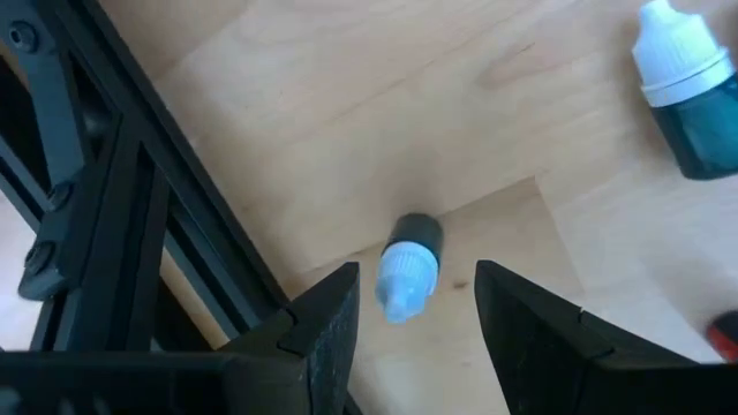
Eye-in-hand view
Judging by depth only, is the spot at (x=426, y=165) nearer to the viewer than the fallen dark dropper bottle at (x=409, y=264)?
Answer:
no
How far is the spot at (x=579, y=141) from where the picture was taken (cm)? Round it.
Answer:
Roughly 13 centimetres.
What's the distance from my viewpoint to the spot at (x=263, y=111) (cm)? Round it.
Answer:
Maybe 14 centimetres.
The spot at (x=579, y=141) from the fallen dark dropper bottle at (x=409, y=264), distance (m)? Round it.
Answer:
Around 0.07 metres.
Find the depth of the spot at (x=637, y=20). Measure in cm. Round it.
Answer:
Its depth is about 11 centimetres.
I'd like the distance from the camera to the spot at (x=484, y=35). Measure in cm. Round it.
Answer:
I'd say 12 centimetres.
